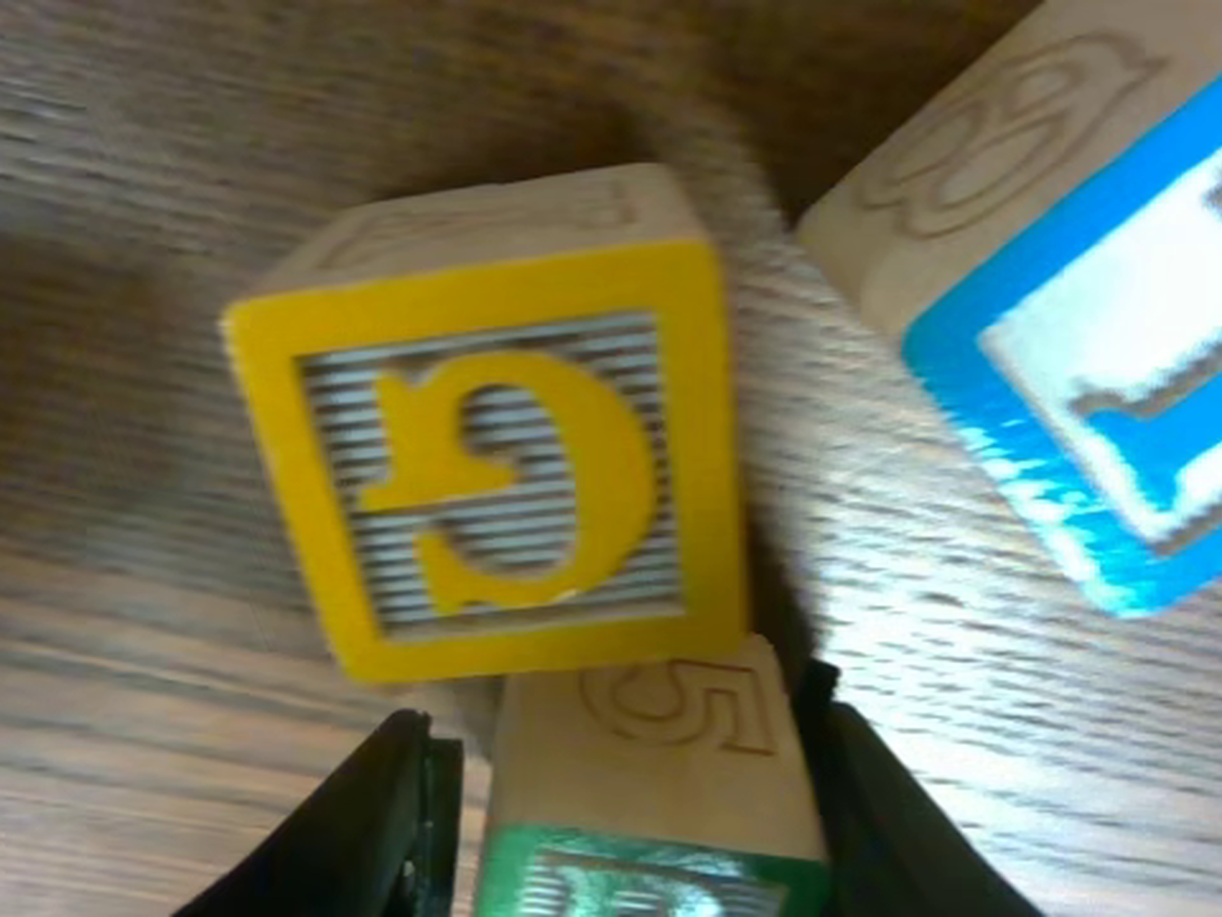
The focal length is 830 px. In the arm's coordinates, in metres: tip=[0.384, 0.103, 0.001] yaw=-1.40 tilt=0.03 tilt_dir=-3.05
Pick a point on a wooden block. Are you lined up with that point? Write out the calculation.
Wooden block: at (653, 790)
Going straight down, the gripper lands at: (567, 697)
Offset right in the picture ≈ 0.007 m
Offset up in the picture ≈ 0.014 m, after correcting for the viewing angle (in raw pixels, the point is below the landing spot)
Picture right, in the arm's axes = (cos(yaw), sin(yaw)) = (cos(-1.40), sin(-1.40)) = (0.170, -0.985)
Picture up, in the arm's axes = (-sin(yaw), cos(yaw)) = (0.985, 0.170)
Move = offset right · picture right + offset up · picture up = 0.007 · (0.170, -0.985) + 0.014 · (0.985, 0.170) = (0.015, -0.005) m
Target = tip + move = (0.384, 0.103) + (0.015, -0.005) = (0.399, 0.098) m
Distance to move = √(0.015² + (-0.005)²) = 0.016 m
Lined up (within 0.02 m)? 0.016 < 0.02, so yes
